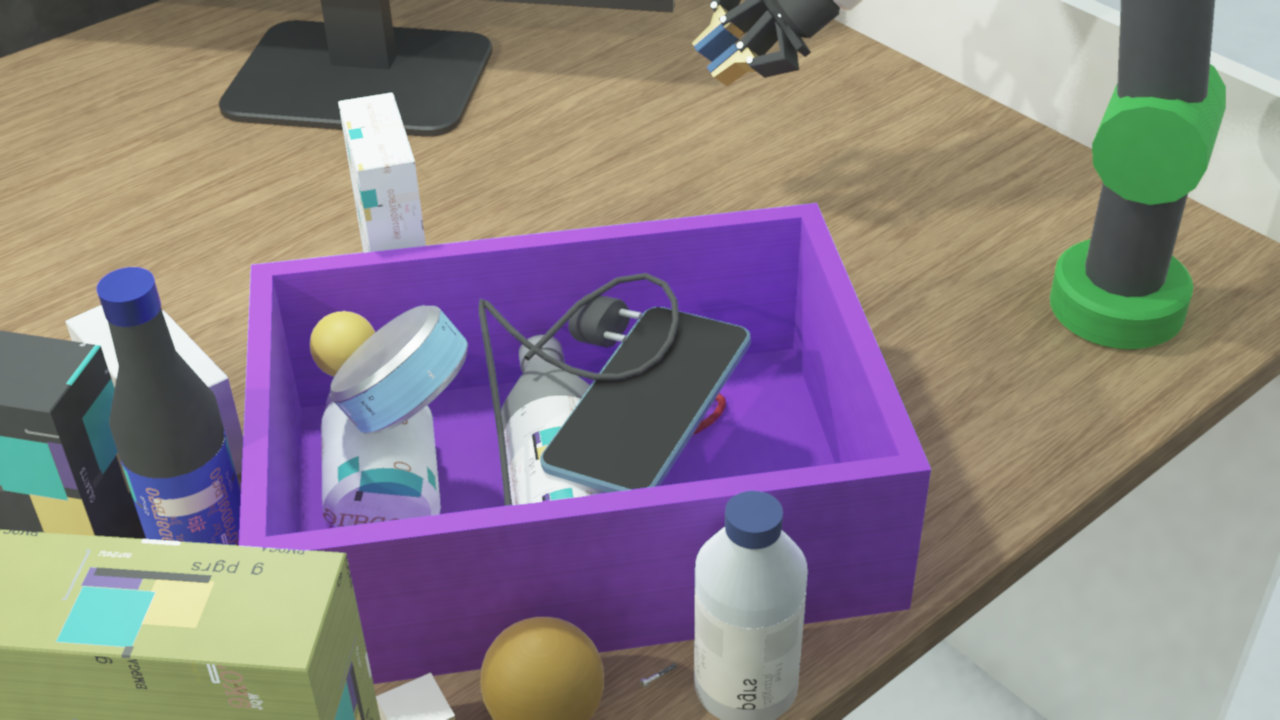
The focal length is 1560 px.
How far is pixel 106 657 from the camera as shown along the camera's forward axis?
1.927 feet

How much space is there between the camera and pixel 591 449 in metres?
0.937

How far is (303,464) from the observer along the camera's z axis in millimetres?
1045

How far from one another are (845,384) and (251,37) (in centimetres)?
78.1

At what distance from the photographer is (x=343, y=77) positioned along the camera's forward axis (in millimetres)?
1410

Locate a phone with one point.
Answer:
(646, 405)

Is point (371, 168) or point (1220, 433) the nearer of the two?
point (371, 168)

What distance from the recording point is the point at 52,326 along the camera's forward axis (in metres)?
1.165

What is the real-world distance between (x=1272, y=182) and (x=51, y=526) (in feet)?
2.988

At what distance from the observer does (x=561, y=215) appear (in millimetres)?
1261

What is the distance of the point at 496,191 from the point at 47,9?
51.5 centimetres

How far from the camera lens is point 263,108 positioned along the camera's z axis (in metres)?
1.372

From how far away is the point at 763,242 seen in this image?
41.70 inches

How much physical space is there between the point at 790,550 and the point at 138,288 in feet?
1.220

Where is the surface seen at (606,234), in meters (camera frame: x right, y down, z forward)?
(-0.022, -0.084, 1.039)

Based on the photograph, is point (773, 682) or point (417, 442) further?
point (417, 442)

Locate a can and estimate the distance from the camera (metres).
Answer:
[399, 370], 0.908 metres

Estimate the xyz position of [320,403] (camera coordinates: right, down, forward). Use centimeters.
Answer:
(-22.3, 3.0, 108.8)
